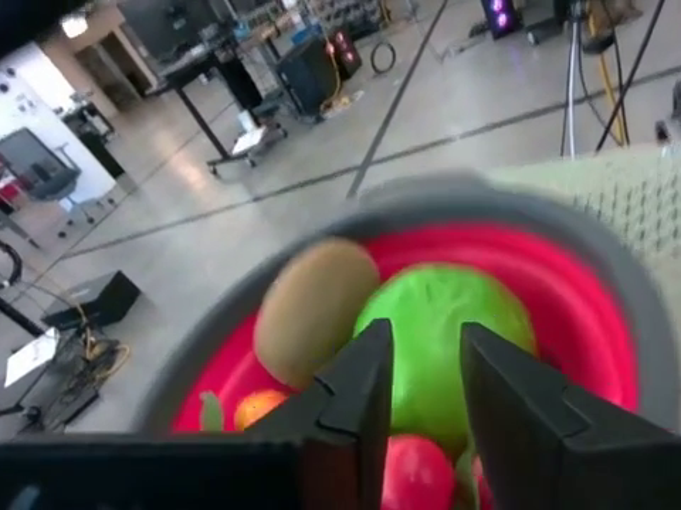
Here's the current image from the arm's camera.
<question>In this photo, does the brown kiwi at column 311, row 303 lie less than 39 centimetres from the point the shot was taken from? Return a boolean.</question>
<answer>True</answer>
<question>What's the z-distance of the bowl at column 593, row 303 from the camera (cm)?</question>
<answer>15.0 centimetres</answer>
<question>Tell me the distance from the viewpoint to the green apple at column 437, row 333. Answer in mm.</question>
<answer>156 millimetres</answer>
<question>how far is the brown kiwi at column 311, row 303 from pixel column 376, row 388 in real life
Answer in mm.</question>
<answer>129 millimetres</answer>
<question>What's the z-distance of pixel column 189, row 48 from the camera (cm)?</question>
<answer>352.5 centimetres</answer>
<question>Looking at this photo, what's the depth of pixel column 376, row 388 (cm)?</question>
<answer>7.5 centimetres</answer>
